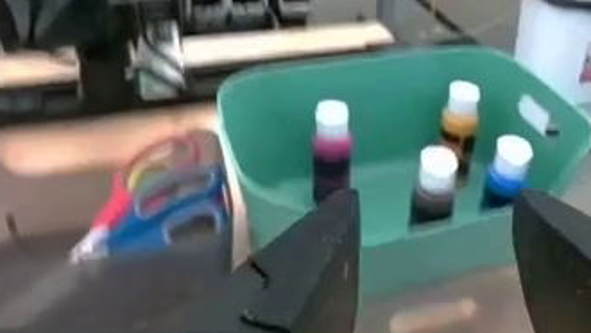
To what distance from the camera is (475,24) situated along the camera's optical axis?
283.5cm

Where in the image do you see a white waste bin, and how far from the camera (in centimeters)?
(581,0), 167.0 centimeters

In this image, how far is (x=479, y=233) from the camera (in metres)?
0.412

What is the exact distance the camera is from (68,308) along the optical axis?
413 millimetres

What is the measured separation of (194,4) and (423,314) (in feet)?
6.674

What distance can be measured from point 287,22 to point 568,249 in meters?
2.350

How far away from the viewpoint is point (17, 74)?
2.333ft

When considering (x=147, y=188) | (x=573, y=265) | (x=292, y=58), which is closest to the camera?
(x=573, y=265)

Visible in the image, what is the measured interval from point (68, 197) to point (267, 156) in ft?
0.547

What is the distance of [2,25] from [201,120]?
0.809 feet

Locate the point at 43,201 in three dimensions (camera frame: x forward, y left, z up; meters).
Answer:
(0.509, 0.203, -0.027)

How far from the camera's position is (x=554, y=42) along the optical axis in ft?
5.964

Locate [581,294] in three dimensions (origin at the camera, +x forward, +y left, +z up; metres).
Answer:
(0.074, -0.038, -0.017)

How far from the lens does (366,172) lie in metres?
0.562

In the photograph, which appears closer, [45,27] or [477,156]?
[45,27]

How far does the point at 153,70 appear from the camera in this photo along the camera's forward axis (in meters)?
0.679

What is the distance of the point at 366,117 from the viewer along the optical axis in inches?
21.08

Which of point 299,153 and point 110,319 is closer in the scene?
point 110,319
